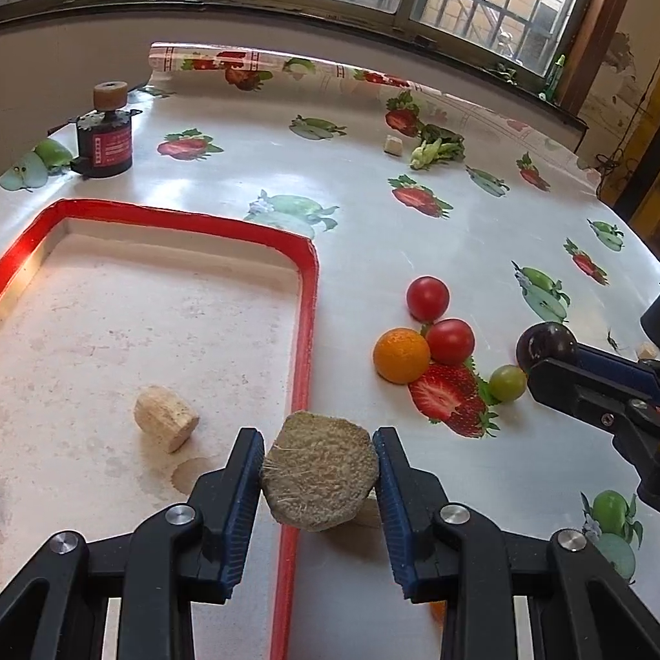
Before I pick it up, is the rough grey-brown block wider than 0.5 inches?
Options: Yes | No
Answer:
Yes
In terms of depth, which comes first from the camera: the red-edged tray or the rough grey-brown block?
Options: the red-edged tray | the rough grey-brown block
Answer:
the rough grey-brown block
